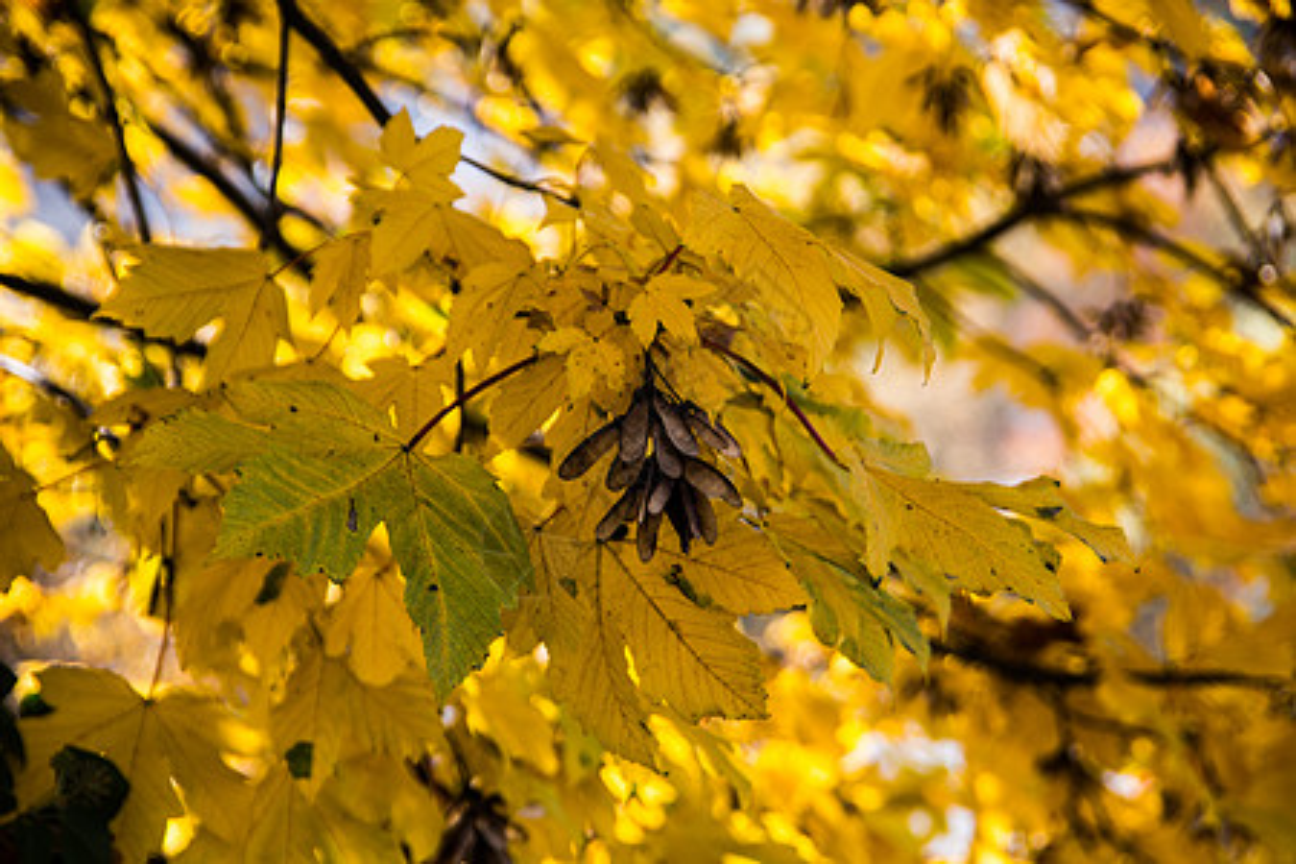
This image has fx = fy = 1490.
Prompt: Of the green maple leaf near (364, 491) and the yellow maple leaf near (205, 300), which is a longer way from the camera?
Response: the yellow maple leaf

